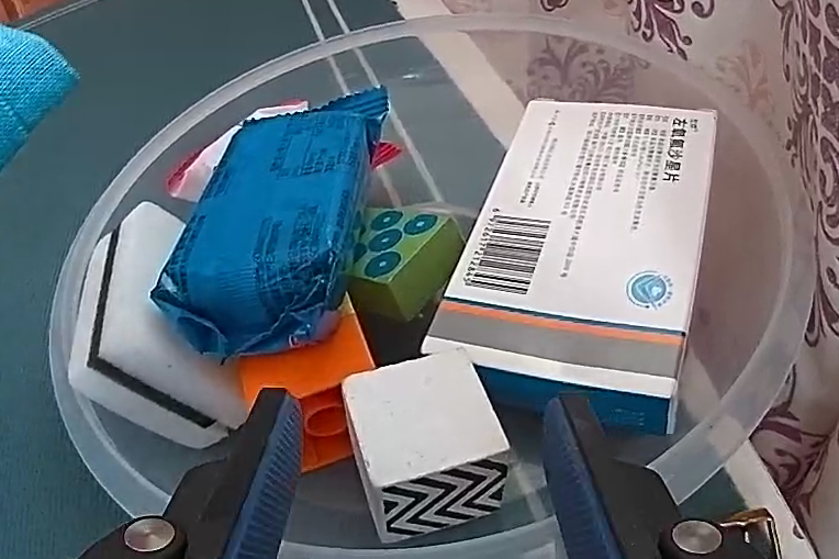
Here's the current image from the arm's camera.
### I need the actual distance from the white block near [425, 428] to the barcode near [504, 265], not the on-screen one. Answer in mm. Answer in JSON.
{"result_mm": 53}

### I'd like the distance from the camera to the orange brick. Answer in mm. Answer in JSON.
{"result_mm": 152}

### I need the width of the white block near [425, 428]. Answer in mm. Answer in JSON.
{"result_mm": 31}

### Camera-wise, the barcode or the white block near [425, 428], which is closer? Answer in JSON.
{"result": "white block"}

